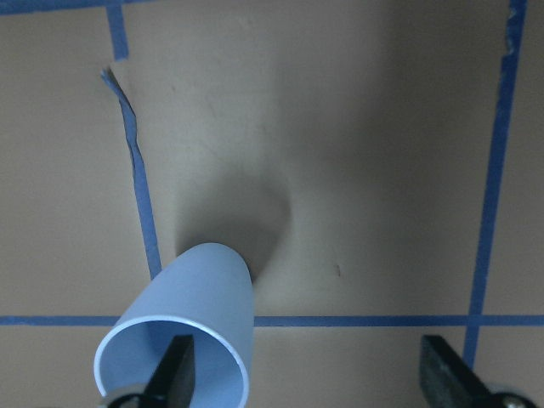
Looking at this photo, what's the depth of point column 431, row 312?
0.298 m.
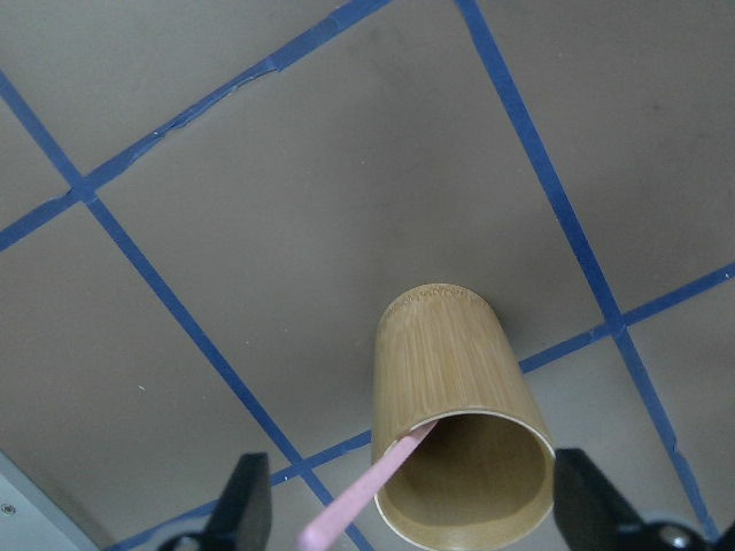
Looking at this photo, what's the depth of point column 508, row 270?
0.324 m.
